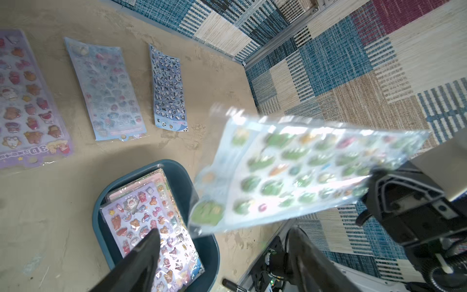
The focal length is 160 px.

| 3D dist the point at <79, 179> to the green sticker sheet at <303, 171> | 327 millimetres |
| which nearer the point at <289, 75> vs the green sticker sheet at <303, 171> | the green sticker sheet at <303, 171> |
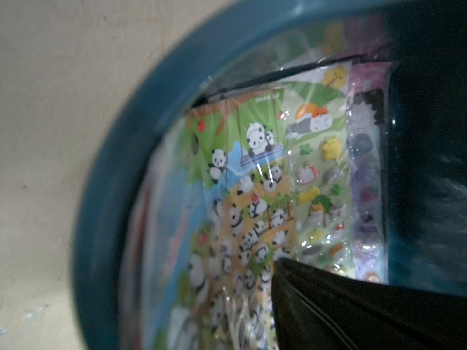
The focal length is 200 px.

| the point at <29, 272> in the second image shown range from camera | 91 millimetres |
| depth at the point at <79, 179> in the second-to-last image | 263 millimetres |
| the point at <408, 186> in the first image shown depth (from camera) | 166 millimetres |
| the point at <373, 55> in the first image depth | 553 millimetres |
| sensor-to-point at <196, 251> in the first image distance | 357 millimetres |
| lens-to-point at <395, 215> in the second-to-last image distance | 186 millimetres |
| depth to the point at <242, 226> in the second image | 101 millimetres |
